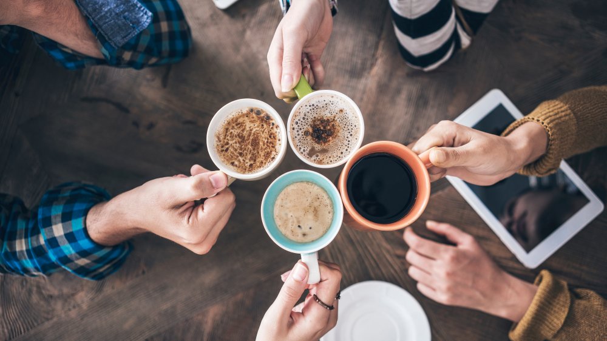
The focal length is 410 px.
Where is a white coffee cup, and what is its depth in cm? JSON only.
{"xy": [309, 97], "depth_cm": 43.7}
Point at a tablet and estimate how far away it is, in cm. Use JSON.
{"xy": [524, 196], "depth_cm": 56.7}
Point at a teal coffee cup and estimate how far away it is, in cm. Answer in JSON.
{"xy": [292, 244], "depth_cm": 43.3}
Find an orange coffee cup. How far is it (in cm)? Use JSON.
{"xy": [417, 173], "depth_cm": 42.2}
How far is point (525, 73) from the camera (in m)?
0.597
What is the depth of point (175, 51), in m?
0.561
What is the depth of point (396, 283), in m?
0.569
